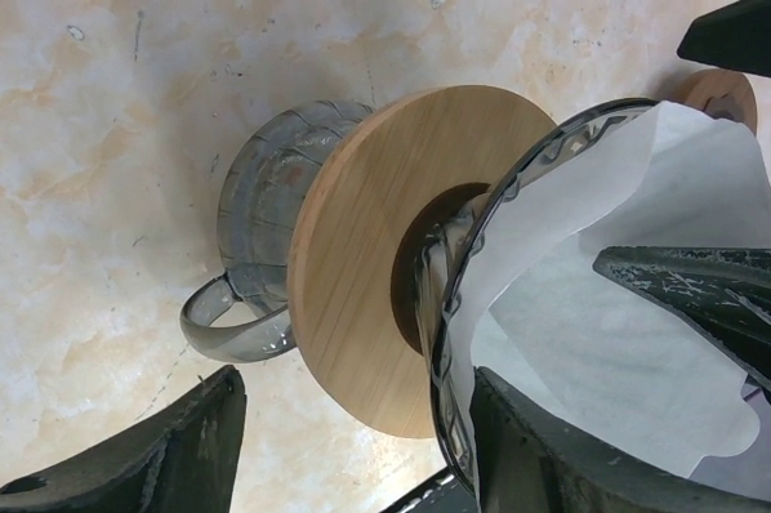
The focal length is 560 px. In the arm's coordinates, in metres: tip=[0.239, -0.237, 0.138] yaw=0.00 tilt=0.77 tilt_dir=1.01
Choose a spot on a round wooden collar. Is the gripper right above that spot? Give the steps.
Round wooden collar: at (442, 142)
Spot straight below the gripper: (319, 356)
Offset right in the picture ≈ 0.039 m
Offset up in the picture ≈ 0.063 m
Picture right, in the arm's axes = (cos(yaw), sin(yaw)) = (cos(0.00), sin(0.00)) = (1.000, 0.000)
Picture up, in the arm's axes = (-sin(yaw), cos(yaw)) = (0.000, 1.000)
Move = offset right × picture right + offset up × picture up = 0.039 × (1.000, 0.000) + 0.063 × (0.000, 1.000) = (0.039, 0.063) m
Target = tip + move = (0.239, -0.237) + (0.039, 0.063) = (0.278, -0.174) m
Length of the move = √(0.039² + 0.063²) = 0.074 m
Lined up (within 0.02 m)? 0.074 ≥ 0.02, so no
